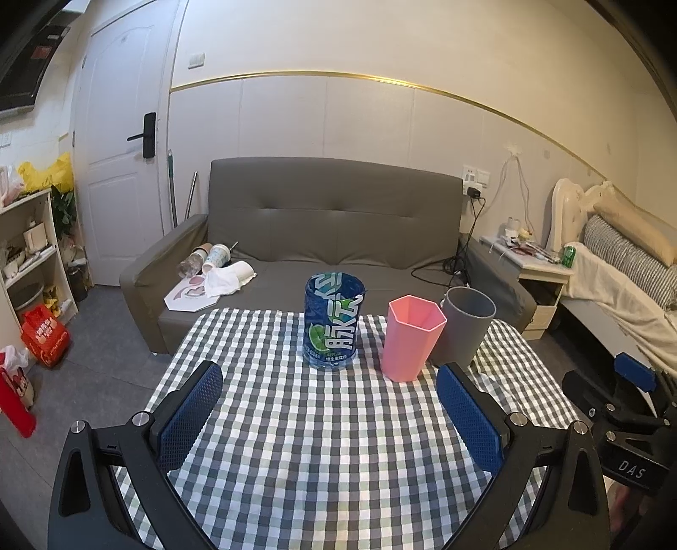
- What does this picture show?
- A gripper's jaws reach over a table with a checkered cloth and three upright containers, with a sofa behind it in a small room.
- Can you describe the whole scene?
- A table covered with a checkered cloth stands in a room with a grey sofa behind it, and some upright containers are on the cloth. There is a white door and a cluttered shelf on the left, and a bed with a small bedside table on the right. The dark jaws of a gripper with blue pads show in the foreground.
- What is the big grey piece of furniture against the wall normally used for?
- Sitting or lounging
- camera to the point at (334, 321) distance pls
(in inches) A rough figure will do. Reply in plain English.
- The point at (334, 321) lies at roughly 11 inches from the camera.
